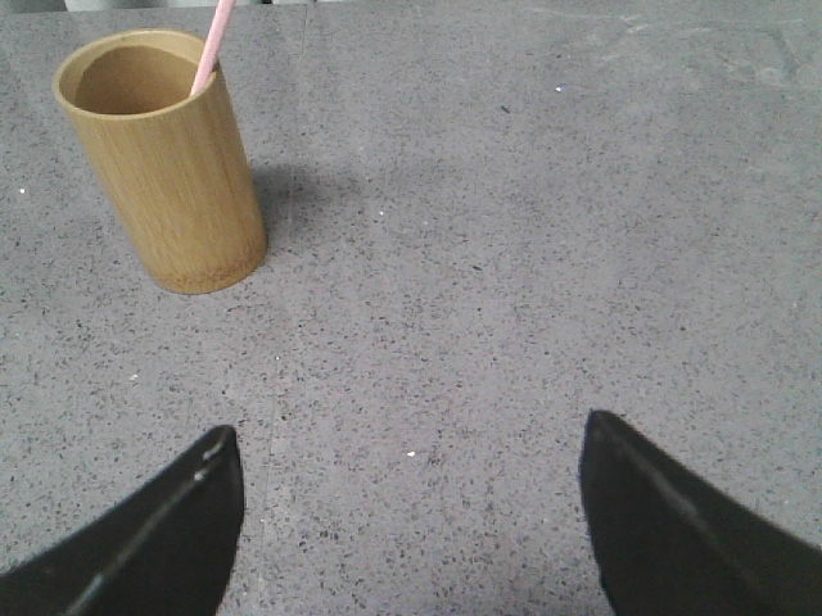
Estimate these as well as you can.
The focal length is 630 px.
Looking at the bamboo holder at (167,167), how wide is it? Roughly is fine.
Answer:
Roughly 75 mm.
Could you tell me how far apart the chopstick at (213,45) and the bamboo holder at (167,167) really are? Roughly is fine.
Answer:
Roughly 62 mm.
